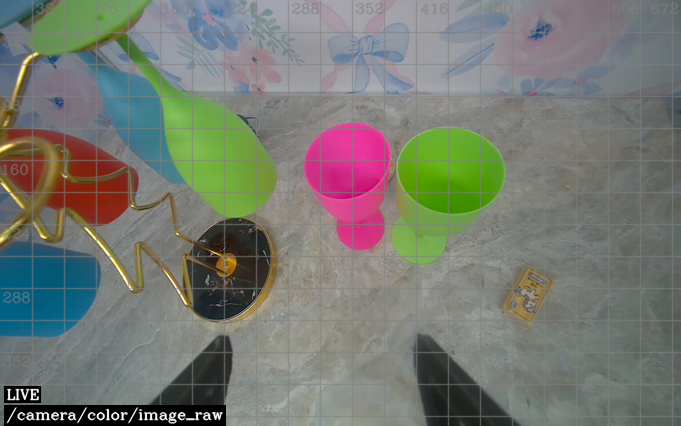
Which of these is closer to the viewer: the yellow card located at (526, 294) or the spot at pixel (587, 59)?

yellow card located at (526, 294)

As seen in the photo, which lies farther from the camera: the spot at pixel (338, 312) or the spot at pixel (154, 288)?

spot at pixel (154, 288)

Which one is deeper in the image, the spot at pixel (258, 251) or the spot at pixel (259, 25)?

spot at pixel (259, 25)

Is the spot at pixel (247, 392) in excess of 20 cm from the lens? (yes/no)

yes

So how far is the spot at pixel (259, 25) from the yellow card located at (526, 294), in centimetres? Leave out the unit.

57.6

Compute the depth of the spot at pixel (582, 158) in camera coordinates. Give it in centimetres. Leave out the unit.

34.2

